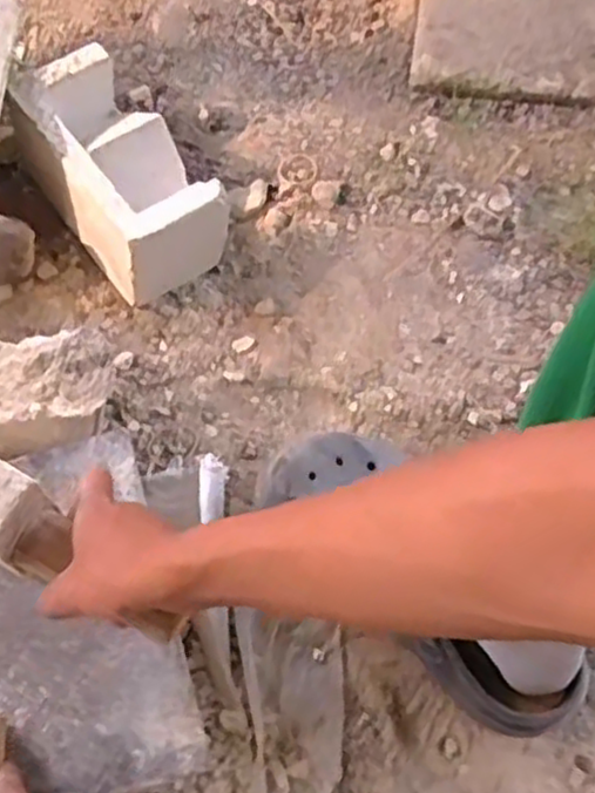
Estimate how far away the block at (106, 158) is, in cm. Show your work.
Edge pixels: (16, 70), (182, 285)
True span ≈ 24.8 cm
Apparent span = √((182 - 16)² + (285 - 70)²) = 272 px
Focal length ≈ 850 px
Depth = focal length · true span / apparent span = 850 · 24.8 / 272 = 77.5 cm
